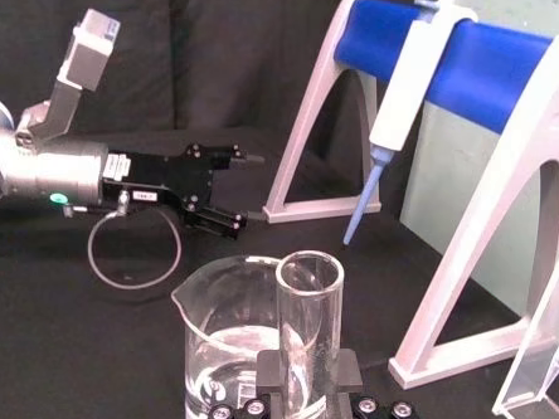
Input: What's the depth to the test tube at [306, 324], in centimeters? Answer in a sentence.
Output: Seen from the camera, the test tube at [306, 324] lies at a depth of 13.4 cm.
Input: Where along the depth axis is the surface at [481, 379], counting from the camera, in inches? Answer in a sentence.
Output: The estimated depth of the surface at [481, 379] from the camera is 16.5 in.
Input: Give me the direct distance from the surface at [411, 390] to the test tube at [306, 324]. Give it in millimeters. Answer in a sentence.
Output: The vector from the surface at [411, 390] to the test tube at [306, 324] has a length of 311 mm.
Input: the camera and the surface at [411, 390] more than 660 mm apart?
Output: nope
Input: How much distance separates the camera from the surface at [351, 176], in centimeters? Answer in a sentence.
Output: Looking through the camera, the surface at [351, 176] is about 104.6 cm away.
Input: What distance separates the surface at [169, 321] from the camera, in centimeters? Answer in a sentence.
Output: The surface at [169, 321] sits 44.5 cm from the camera.
